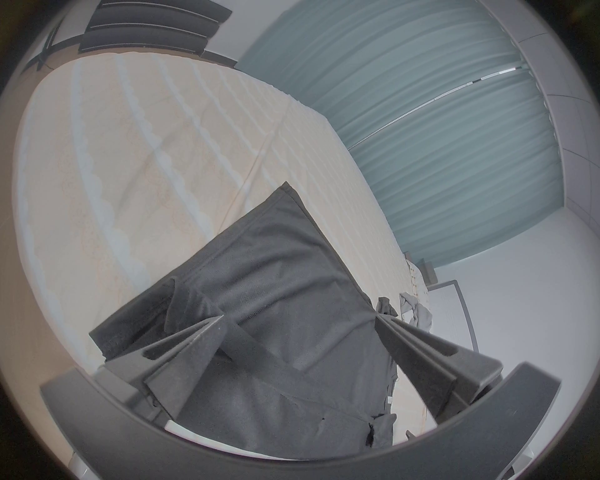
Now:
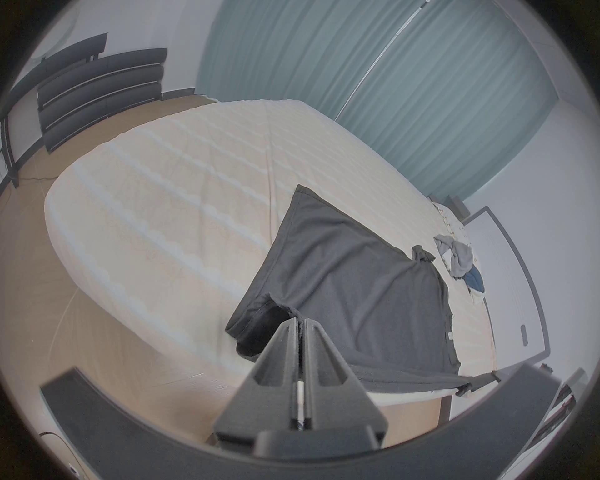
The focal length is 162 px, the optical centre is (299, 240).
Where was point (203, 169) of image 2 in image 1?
[187, 117]
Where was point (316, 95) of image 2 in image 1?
[341, 119]
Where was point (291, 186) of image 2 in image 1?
[276, 180]
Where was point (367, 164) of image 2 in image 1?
[362, 200]
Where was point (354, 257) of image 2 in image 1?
[317, 291]
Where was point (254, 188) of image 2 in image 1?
[232, 162]
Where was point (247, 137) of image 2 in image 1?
[255, 114]
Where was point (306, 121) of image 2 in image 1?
[321, 134]
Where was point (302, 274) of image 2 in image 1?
[241, 291]
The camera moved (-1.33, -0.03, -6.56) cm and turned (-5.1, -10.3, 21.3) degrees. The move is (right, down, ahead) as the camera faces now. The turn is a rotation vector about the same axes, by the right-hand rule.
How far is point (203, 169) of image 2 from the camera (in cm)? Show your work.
In image 1: (187, 117)
Lens distortion: too large to triangulate
Depth by eye ≈ 24.9 cm
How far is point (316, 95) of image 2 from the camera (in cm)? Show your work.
In image 1: (341, 119)
Lens distortion: too large to triangulate
Depth by eye ≈ 114.3 cm
